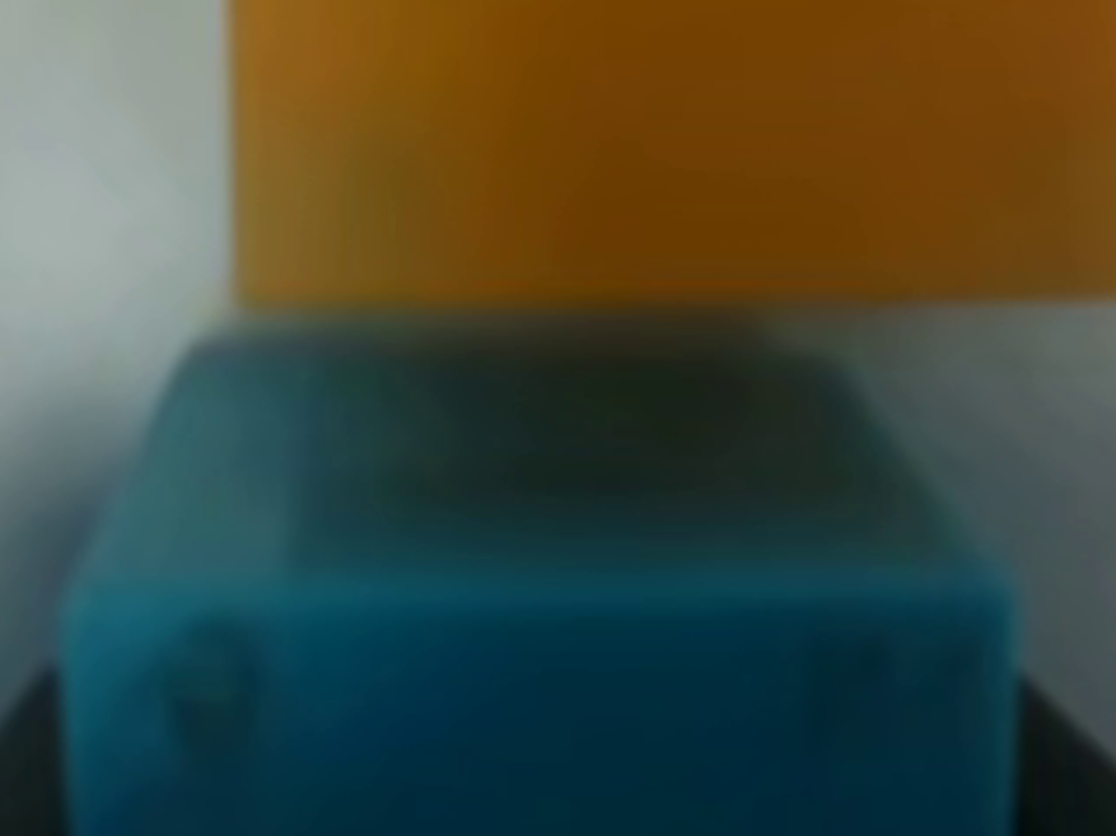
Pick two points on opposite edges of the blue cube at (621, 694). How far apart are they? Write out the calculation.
Real span: about 4.0 cm
Edges: (61, 694), (1019, 694)
Apparent span = 1019 - 61 = 958 px
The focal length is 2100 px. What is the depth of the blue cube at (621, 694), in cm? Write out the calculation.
Depth = focal length * real span / apparent span = 2100 * 4.0 / 958 = 8.8 cm
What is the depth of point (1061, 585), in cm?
12.5
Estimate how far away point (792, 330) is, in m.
0.125
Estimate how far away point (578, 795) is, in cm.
8.7
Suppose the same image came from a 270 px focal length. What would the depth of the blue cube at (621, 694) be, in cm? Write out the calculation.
Depth = focal length * real span / apparent span = 270 * 4.0 / 958 = 1.1 cm
